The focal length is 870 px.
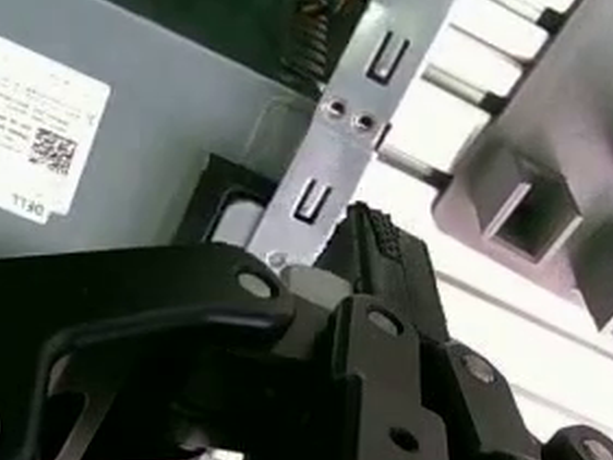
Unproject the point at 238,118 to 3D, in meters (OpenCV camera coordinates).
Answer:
(-0.016, -0.026, 0.210)

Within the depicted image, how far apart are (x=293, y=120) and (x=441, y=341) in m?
0.09

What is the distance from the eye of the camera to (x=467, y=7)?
0.35 meters

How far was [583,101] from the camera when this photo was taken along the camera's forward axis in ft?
1.18

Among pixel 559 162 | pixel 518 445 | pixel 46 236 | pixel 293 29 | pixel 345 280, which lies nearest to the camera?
pixel 518 445

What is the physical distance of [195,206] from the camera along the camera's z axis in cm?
21.0

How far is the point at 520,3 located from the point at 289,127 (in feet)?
0.59

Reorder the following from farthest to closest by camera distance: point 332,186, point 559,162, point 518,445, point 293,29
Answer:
point 559,162 > point 293,29 > point 332,186 > point 518,445

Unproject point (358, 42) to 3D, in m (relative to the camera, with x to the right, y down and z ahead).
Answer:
(0.011, -0.039, 0.188)

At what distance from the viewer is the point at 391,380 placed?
0.11 m

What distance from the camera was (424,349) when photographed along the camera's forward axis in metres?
0.13

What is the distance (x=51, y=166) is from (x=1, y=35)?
0.108 feet

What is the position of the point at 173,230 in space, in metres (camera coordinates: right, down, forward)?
(-0.034, 0.000, 0.223)

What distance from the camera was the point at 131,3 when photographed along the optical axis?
0.673ft

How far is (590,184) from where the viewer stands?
1.231 ft

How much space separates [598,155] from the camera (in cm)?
37.0

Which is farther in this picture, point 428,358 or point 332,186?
point 332,186

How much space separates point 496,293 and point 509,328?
2.1cm

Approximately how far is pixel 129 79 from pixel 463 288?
0.24m

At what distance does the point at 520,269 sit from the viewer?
39.4cm

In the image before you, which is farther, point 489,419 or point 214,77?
point 214,77

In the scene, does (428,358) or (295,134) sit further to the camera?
(295,134)

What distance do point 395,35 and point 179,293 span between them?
9.8cm
